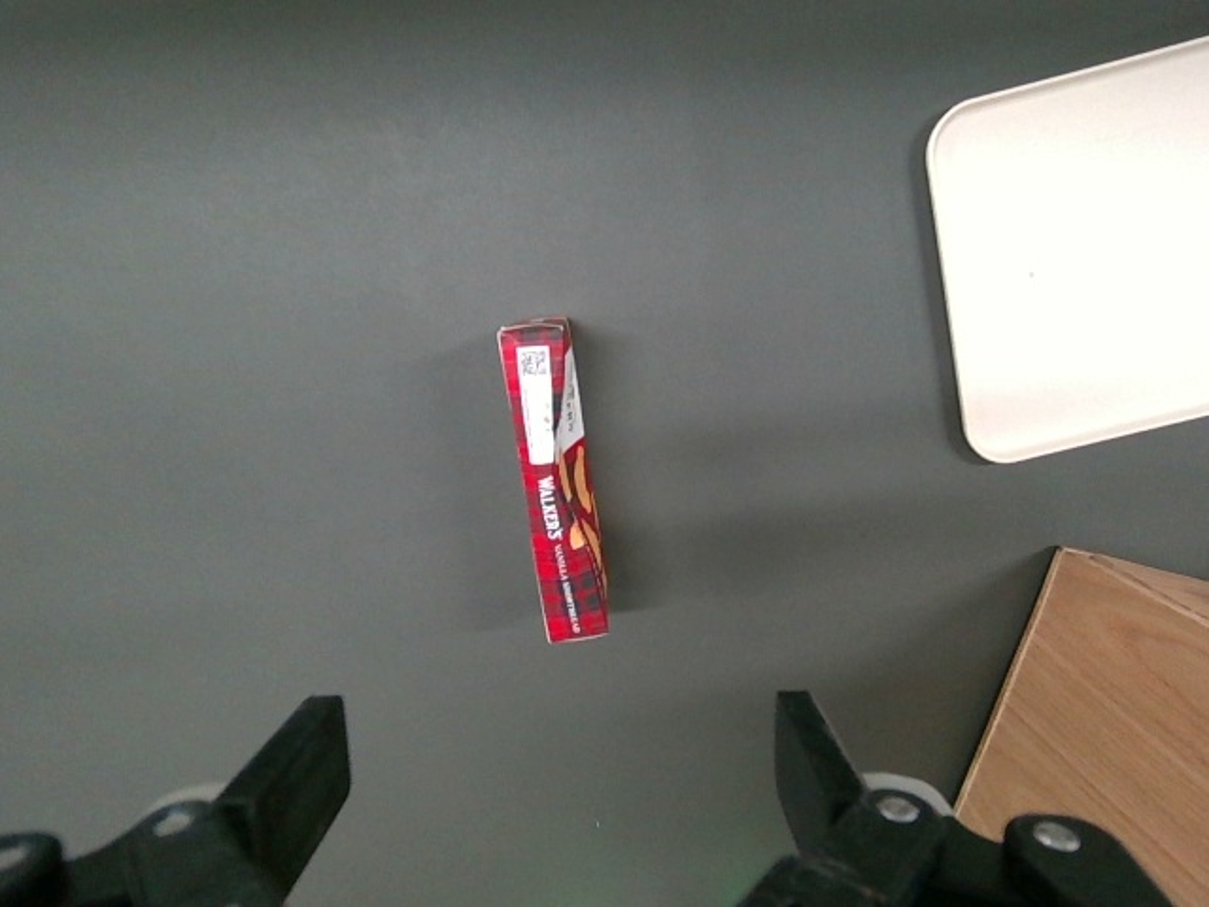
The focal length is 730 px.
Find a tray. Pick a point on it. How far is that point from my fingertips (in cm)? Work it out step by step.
Where the fingertips would meet: pixel (555, 698), depth ≈ 16.3 cm
Tray: pixel (1079, 244), depth ≈ 53.2 cm
Forward = object depth - fingertip depth = 53.2 - 16.3 = 36.9 cm
Right of the fingertips ≈ 35.5 cm
Down from the fingertips ≈ -21.2 cm
Total distance = √(forward² + right² + down²) = √(36.9² + 35.5² + (-21.2)²) = 55.4 cm
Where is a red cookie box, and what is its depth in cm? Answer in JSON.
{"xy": [561, 484], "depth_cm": 47.9}
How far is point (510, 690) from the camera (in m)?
0.617
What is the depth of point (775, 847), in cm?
65.4
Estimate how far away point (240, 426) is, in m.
0.564
